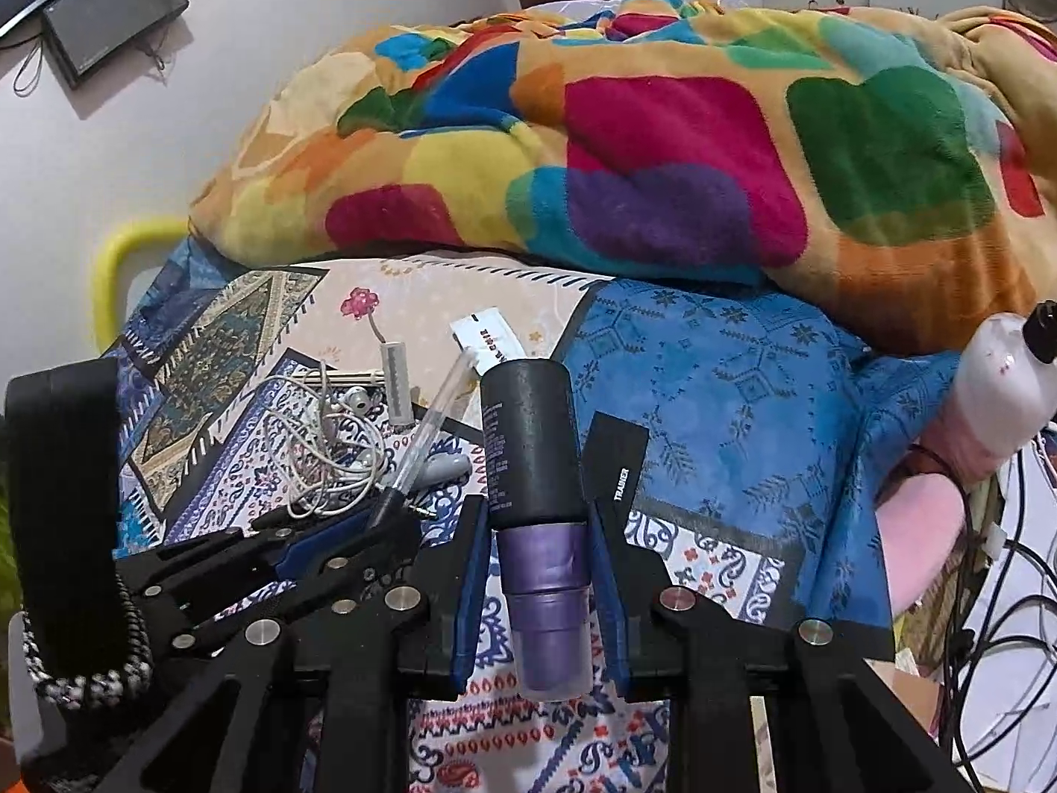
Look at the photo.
**What's the camera's distance to the bottle @ (530, 435)?**
About 11.4 centimetres.

**Width of the bottle @ (530, 435) please.**
About 2.3 centimetres.

